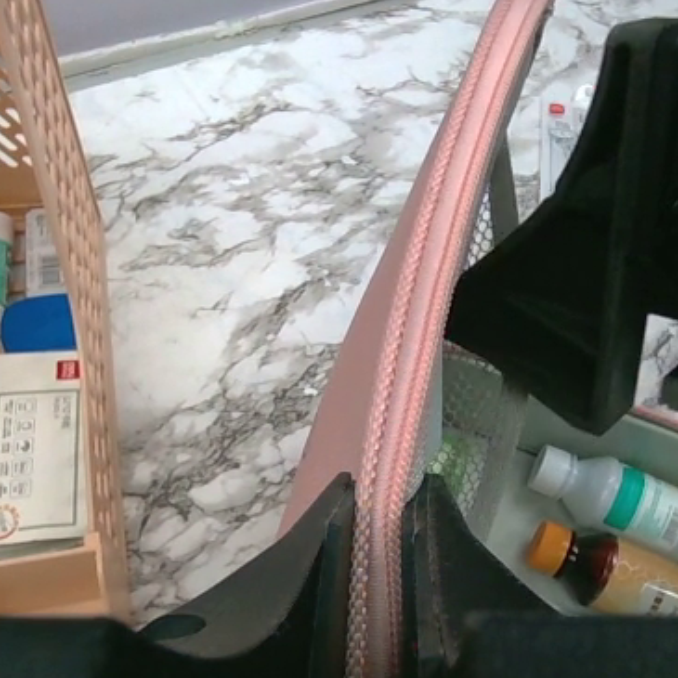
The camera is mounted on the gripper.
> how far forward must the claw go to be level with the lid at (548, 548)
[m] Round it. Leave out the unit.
0.12
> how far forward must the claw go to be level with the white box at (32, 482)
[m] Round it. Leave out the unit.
0.12
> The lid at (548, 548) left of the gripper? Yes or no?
no
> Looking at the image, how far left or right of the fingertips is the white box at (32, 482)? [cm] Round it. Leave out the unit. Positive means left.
19
